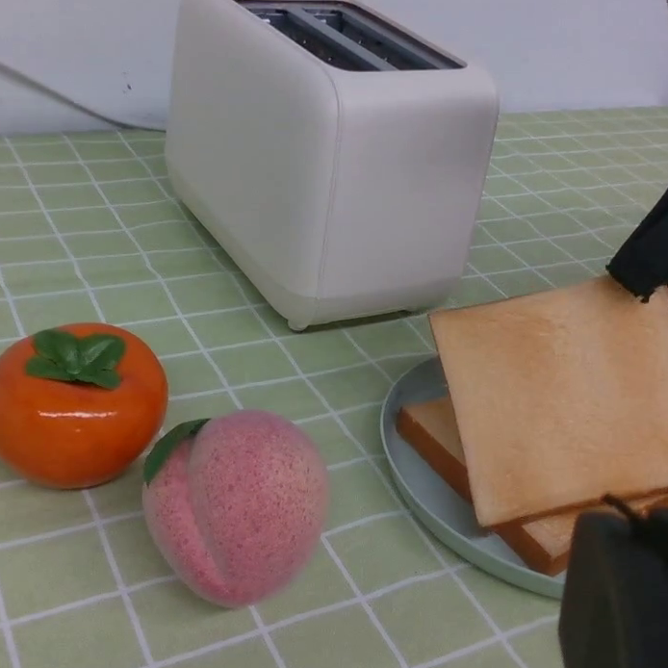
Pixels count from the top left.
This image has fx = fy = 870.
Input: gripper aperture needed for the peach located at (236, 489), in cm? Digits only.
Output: 7.3
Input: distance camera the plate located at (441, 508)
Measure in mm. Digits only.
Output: 421
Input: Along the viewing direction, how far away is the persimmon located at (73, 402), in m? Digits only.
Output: 0.374
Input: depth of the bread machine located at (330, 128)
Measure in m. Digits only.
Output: 0.453
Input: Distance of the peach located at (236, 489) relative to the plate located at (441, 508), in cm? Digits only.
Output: 12.8
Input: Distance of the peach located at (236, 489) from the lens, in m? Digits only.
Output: 0.337
